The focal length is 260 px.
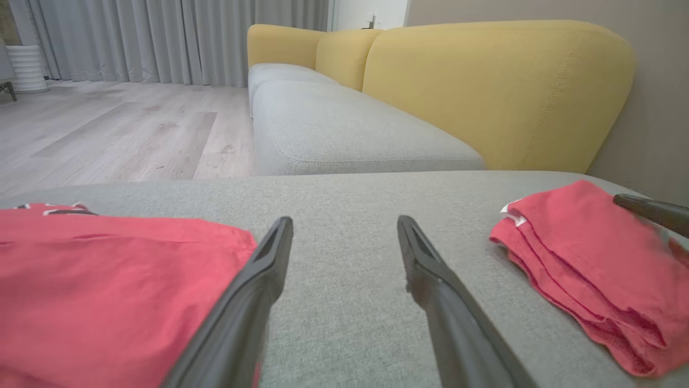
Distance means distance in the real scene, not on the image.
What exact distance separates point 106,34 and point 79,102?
116.6 centimetres

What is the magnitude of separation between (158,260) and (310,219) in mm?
136

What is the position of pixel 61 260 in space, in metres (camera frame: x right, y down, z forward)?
(-0.143, 0.028, 0.125)

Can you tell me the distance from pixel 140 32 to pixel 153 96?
927 millimetres

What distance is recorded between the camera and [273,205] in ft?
0.903

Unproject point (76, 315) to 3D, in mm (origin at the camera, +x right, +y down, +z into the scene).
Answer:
(-121, 50, 112)

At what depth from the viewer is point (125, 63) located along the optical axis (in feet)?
8.590

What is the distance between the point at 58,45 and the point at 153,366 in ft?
12.678

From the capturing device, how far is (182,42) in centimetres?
269.9

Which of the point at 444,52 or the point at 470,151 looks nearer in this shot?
the point at 470,151

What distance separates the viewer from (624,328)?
157 mm

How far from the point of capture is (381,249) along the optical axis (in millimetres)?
231

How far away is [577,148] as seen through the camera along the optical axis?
0.661 m

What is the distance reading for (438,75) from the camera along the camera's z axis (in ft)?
2.942

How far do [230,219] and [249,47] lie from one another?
2.637 meters

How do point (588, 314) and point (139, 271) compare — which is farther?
point (588, 314)

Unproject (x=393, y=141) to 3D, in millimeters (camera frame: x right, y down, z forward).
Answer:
(114, -149, 614)

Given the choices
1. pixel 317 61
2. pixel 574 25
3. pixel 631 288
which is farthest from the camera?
pixel 317 61

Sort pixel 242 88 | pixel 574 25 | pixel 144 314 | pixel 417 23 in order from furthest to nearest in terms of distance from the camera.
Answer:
pixel 242 88 → pixel 417 23 → pixel 574 25 → pixel 144 314

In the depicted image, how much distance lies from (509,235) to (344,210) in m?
0.157

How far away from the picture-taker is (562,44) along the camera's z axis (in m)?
0.557

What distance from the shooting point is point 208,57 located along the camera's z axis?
2855 mm

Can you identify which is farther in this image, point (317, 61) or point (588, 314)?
point (317, 61)
